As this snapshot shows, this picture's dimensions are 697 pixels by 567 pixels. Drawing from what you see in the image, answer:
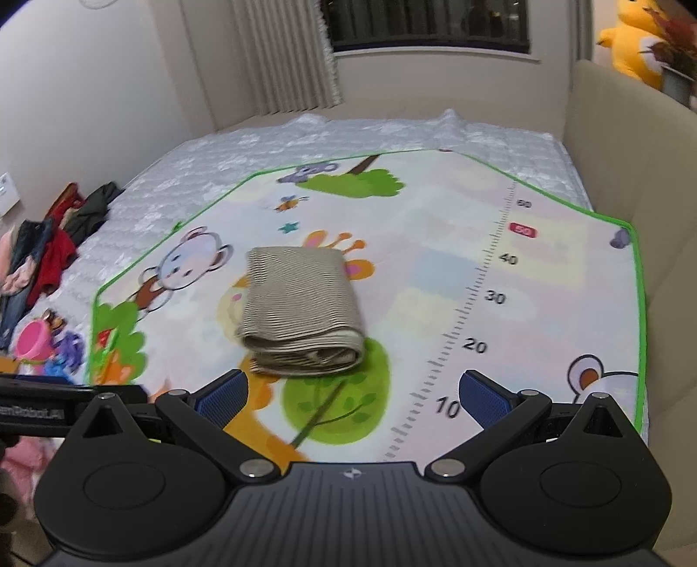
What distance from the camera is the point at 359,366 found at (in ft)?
1.376

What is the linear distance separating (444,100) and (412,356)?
184.5 centimetres

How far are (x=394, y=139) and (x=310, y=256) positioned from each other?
26.12 inches

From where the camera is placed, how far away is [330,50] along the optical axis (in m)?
1.635

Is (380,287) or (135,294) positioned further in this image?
(135,294)

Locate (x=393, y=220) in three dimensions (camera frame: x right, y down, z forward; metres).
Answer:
(0.078, -0.149, 0.621)

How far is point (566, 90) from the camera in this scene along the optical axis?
1.275m

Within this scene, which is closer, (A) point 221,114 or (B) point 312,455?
(B) point 312,455

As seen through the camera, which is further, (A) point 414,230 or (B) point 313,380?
(A) point 414,230

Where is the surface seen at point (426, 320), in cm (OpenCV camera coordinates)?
(10.2, 3.3, 45.2)

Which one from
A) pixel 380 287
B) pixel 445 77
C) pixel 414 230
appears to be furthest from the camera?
pixel 445 77

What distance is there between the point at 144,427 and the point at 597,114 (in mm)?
1004

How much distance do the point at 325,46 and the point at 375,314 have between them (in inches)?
77.23

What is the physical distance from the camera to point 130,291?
2.014 ft

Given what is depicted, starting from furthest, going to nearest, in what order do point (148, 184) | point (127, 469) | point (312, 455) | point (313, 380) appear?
point (148, 184)
point (313, 380)
point (312, 455)
point (127, 469)

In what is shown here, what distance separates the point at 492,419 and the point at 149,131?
1956mm

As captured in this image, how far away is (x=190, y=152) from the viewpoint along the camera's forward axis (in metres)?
1.311

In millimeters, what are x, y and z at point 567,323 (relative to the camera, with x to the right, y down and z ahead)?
(312, 39, 399)

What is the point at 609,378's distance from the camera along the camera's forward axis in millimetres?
320

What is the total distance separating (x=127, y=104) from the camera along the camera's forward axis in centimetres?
116.2

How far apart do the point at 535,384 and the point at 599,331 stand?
0.469 feet

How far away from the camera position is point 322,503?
4.7cm

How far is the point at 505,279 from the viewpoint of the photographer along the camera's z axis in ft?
1.574
